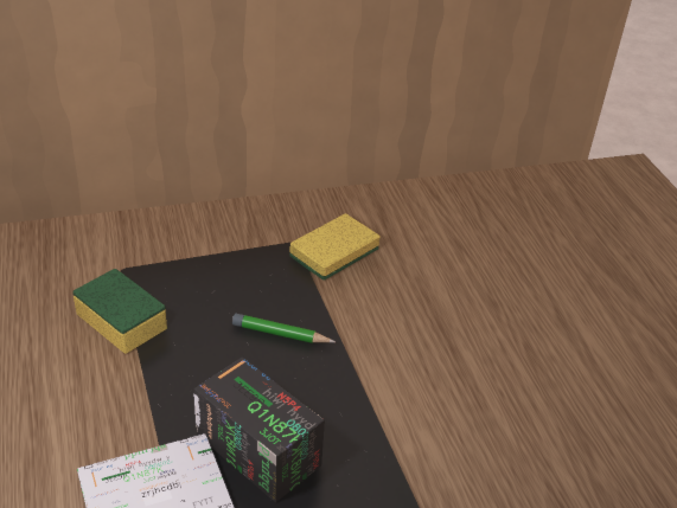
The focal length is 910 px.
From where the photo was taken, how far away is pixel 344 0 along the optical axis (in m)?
1.377

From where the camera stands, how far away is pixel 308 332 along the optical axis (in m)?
1.108

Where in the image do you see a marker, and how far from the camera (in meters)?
(279,329), 1.112 meters

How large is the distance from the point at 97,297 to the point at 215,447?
0.255 meters

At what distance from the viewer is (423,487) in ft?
3.146

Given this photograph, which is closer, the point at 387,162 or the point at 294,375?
the point at 294,375

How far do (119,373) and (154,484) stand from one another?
18.7 cm

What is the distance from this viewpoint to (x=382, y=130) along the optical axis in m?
1.543

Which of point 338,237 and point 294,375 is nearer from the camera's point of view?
point 294,375

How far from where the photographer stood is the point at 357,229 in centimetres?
126.0

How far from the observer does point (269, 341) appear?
1112mm

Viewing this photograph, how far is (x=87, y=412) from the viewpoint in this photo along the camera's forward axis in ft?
3.320

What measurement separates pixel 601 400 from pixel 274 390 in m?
0.397

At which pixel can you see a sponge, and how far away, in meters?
(120, 310), 1.083 meters

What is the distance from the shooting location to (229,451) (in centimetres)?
95.2

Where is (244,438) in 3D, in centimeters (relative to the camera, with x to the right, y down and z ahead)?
(-9.4, 18.6, 91.3)

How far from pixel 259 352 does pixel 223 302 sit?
101mm

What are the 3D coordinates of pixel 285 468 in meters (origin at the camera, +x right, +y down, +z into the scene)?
(-0.053, 0.215, 0.907)
